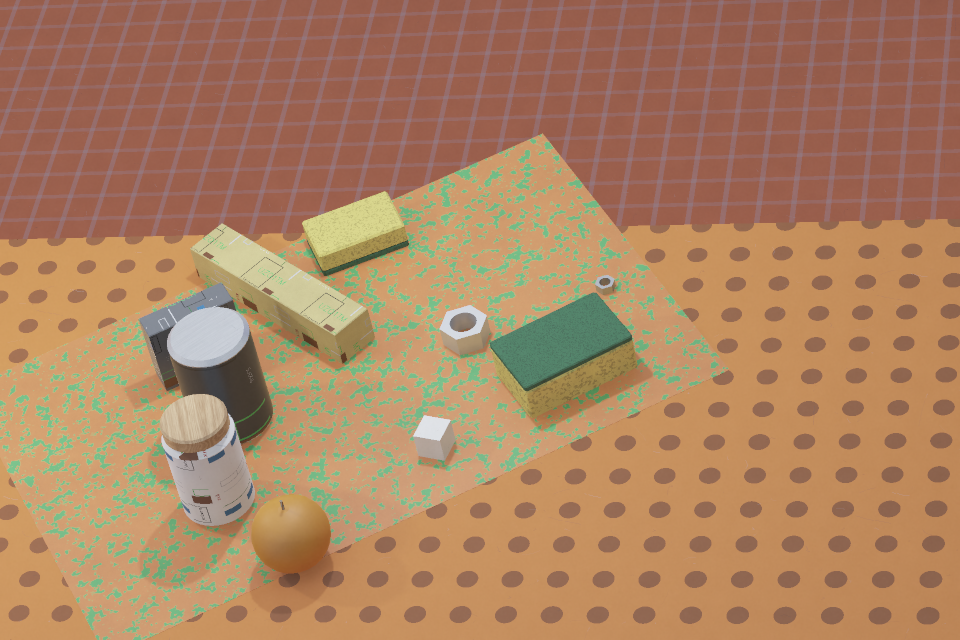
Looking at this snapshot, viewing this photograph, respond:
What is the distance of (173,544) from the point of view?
3.089m

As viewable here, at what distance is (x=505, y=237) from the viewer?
3.299 m

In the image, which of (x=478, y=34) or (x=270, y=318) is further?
(x=478, y=34)

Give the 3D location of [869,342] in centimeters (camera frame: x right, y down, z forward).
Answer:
(34.3, 2.0, 312.3)

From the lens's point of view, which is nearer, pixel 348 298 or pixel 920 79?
pixel 348 298

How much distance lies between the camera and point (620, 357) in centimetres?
312.9

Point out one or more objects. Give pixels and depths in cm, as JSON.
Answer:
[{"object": "jar", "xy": [206, 460], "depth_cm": 303.3}, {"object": "can", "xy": [222, 366], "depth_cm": 309.1}]

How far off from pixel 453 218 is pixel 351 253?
106 mm

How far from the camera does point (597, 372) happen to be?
10.257 feet

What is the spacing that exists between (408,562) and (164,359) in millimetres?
331

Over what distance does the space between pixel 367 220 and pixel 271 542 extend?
0.421 m

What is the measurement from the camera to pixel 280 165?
15.144ft

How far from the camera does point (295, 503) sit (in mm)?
3014

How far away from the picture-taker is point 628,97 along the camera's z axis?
459.6 cm

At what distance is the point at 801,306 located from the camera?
3169 mm

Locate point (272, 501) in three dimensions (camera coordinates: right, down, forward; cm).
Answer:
(-17.7, 15.5, 302.3)

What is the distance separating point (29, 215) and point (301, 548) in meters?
1.718

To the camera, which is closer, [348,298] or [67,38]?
[348,298]
